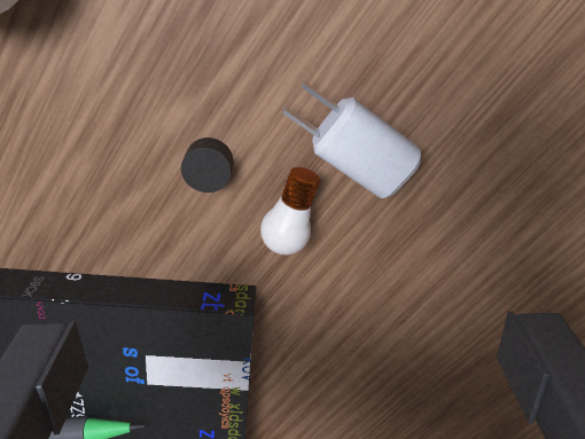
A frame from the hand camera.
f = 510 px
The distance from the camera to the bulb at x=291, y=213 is 217mm.
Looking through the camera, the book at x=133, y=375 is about 261mm away.
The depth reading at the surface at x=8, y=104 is 211mm.
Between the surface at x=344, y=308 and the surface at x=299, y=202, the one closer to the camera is the surface at x=299, y=202.
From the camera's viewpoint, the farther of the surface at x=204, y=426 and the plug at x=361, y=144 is the surface at x=204, y=426.
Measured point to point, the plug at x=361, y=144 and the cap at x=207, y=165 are 65mm apart.
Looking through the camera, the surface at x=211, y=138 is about 218mm away.
